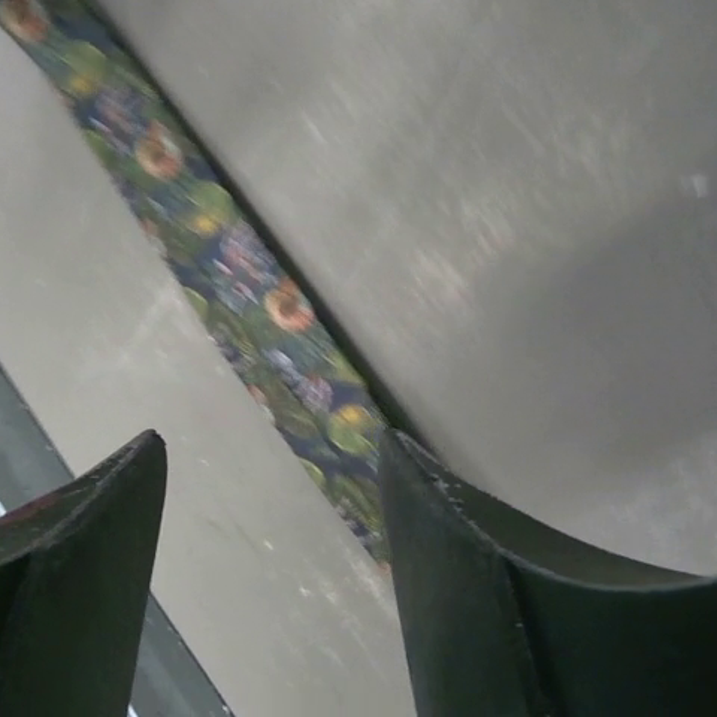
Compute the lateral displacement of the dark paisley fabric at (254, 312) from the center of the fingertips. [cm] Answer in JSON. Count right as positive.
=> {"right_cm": -1.0}
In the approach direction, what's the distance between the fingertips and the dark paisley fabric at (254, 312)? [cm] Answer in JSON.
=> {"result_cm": 10.3}
